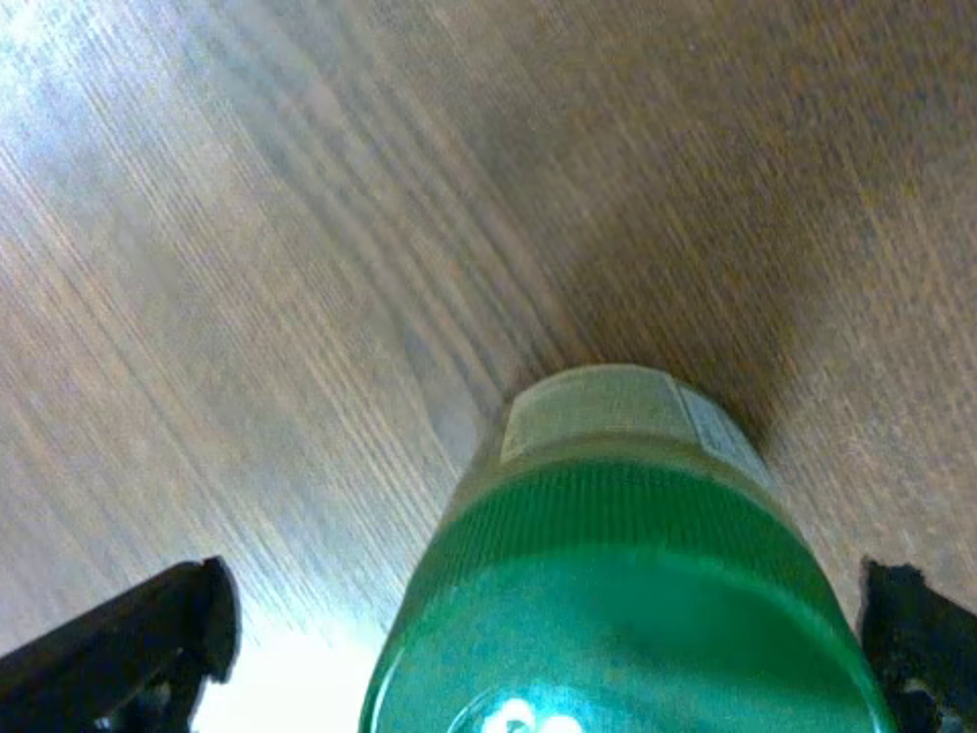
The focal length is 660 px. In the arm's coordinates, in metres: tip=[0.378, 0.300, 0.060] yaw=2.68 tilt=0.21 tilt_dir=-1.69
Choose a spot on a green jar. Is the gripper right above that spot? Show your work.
Green jar: at (619, 607)
Where the gripper would land: (528, 606)
Gap right in the image ≈ 0.012 m
Gap up in the image ≈ 0.010 m
Image right, in the arm's axes = (cos(yaw), sin(yaw)) = (cos(2.68), sin(2.68)) = (-0.895, 0.445)
Image up, in the arm's axes = (-sin(yaw), cos(yaw)) = (-0.445, -0.895)
Move = gap right · image right + gap up · image up = 0.012 · (-0.895, 0.445) + 0.010 · (-0.445, -0.895) = (-0.015, -0.004) m
Goal = tip + move = (0.378, 0.300) + (-0.015, -0.004) = (0.363, 0.296) m
Distance to move = √((-0.015)² + (-0.004)²) = 0.016 m
Lined up (within 0.02 m)? 0.016 < 0.02, so yes
